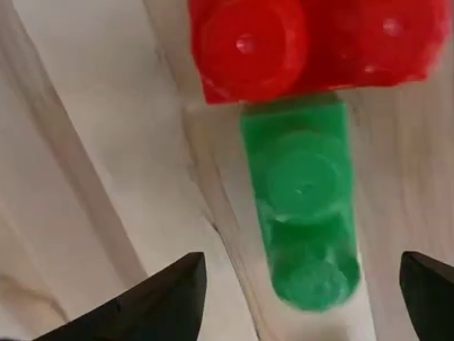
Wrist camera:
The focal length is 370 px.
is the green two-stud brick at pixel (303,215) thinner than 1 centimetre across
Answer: no
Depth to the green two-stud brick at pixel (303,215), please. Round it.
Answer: About 10 centimetres from the camera.
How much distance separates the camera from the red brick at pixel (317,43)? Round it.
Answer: The camera is 9 centimetres from the red brick at pixel (317,43).
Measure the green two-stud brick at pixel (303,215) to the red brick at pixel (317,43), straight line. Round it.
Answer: Somewhere around 4 centimetres.
